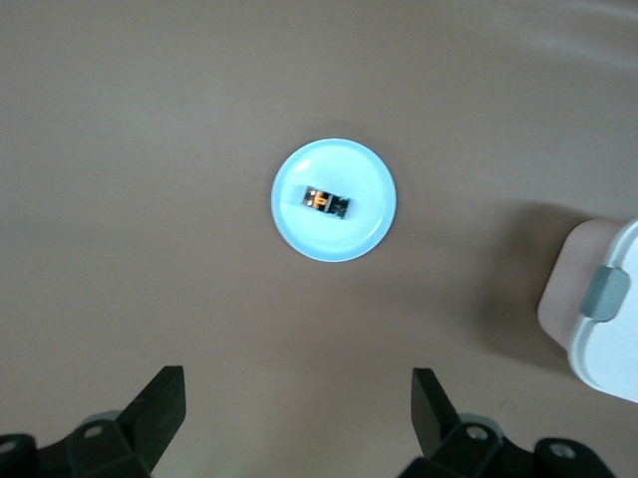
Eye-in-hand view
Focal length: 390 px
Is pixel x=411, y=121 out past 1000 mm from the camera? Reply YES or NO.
NO
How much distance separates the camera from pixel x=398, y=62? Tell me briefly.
Pixel x=398, y=62 appears at a camera distance of 564 mm.
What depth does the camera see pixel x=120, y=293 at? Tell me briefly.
Pixel x=120, y=293 appears at a camera distance of 634 mm.
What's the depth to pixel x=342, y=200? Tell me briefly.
Measured from the camera, pixel x=342, y=200 is 573 mm away.
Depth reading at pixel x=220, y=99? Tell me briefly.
Pixel x=220, y=99 has a depth from the camera of 579 mm.
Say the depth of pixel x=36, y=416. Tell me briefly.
The picture puts pixel x=36, y=416 at a depth of 676 mm.
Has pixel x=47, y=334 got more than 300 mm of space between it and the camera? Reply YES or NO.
YES
